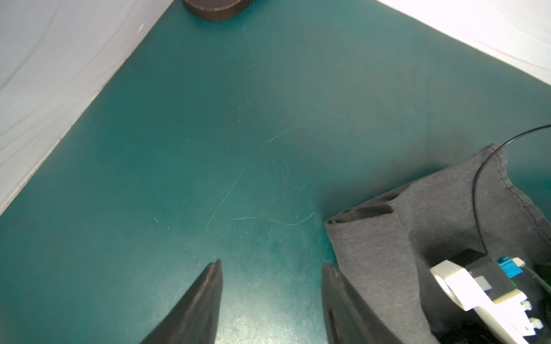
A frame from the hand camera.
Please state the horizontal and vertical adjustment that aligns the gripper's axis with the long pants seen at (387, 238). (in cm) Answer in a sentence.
In gripper coordinates, pointing the fingers straight at the long pants seen at (387, 238) calls for a shift of 11.8 centimeters right and 6.3 centimeters down.
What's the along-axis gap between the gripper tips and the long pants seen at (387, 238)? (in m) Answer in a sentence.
Moving straight along its axis, the tool tip reaches the level of the long pants seen at (387, 238) after 0.086 meters.
